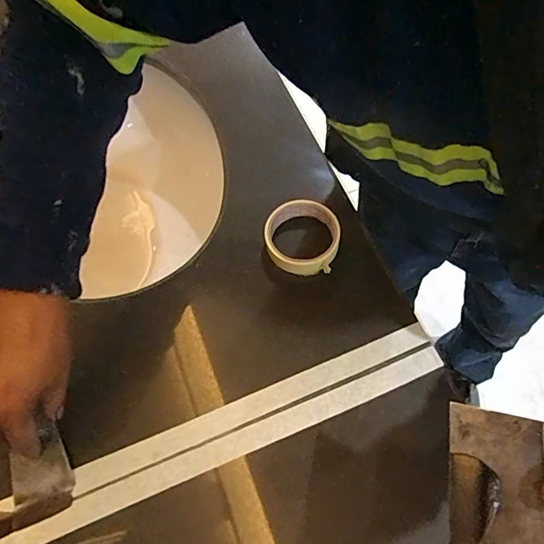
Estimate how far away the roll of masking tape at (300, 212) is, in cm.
50.9
